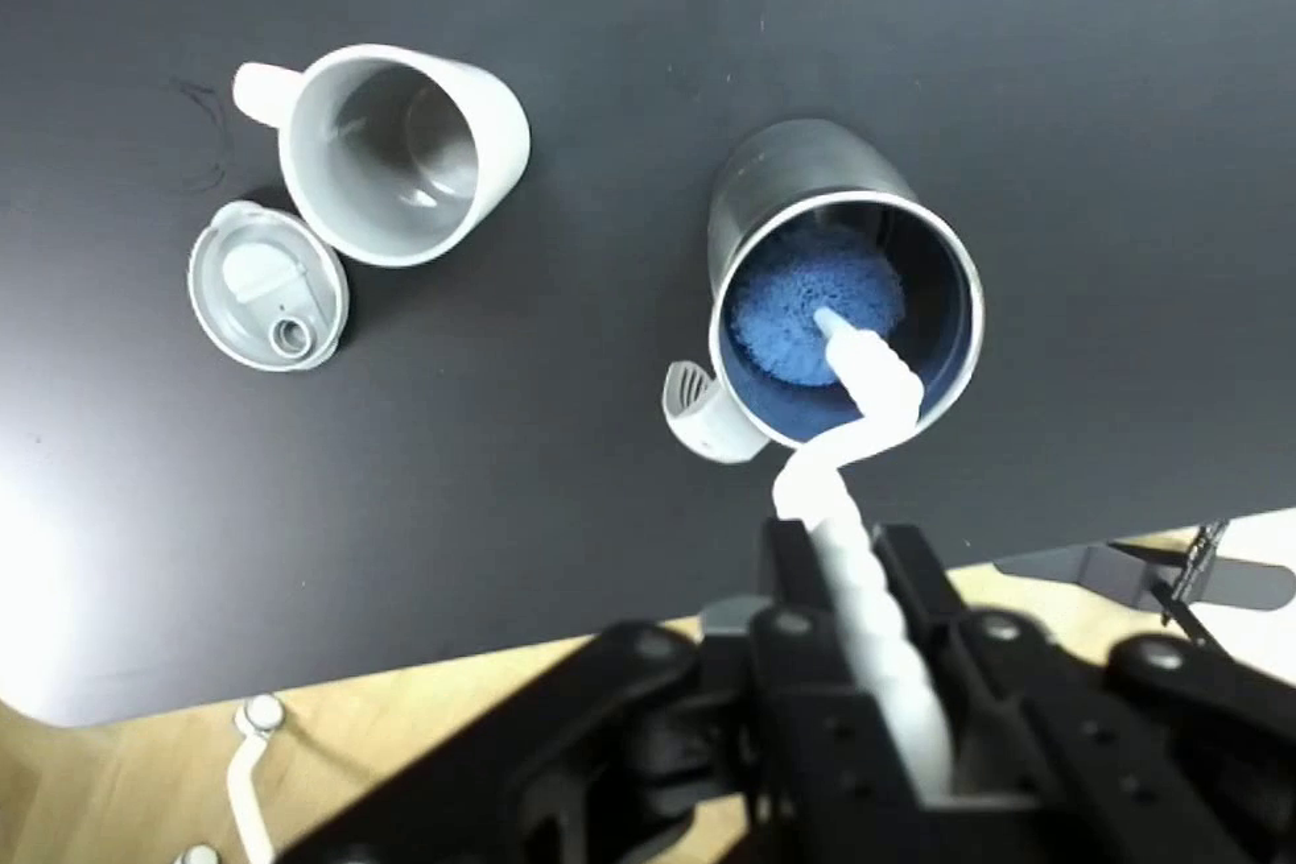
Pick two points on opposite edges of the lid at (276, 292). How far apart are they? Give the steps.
Real size: about 9.0 cm
Endpoints: (189, 263), (346, 316)
Apparent size = sqrt((346 - 189)^2 + (316 - 263)^2) = 166 px
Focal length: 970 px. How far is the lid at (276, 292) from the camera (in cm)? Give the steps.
Distance = focal length * real size / apparent size = 970 * 9.0 / 166 = 52.6 cm
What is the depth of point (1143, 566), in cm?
140.2
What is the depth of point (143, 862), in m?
1.812
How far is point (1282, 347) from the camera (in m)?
0.531
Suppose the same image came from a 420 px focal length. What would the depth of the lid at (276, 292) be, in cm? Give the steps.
Distance = focal length * real size / apparent size = 420 * 9.0 / 166 = 22.8 cm
